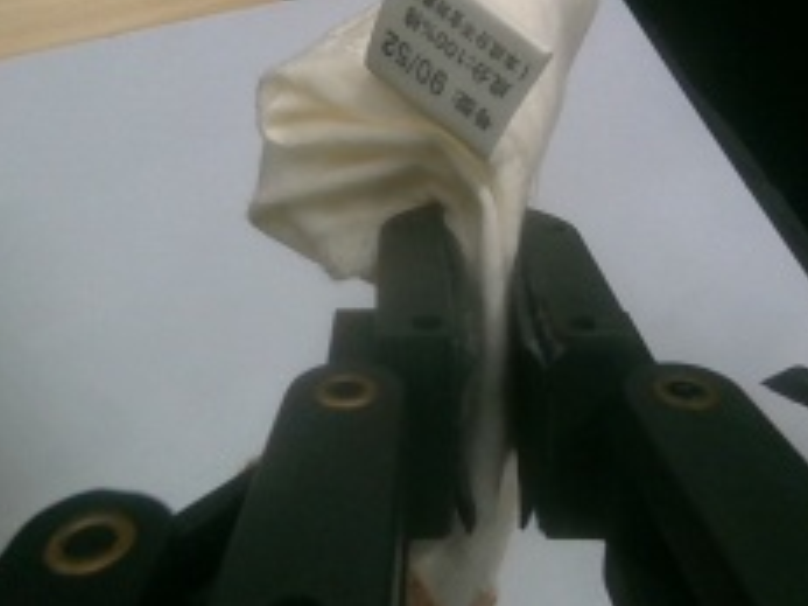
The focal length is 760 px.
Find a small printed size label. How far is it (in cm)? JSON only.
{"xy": [452, 57], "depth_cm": 9.2}
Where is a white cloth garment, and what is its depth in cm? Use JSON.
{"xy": [358, 162], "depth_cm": 10.8}
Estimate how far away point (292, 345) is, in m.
0.412
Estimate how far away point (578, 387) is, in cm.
7.6
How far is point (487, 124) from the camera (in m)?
0.094
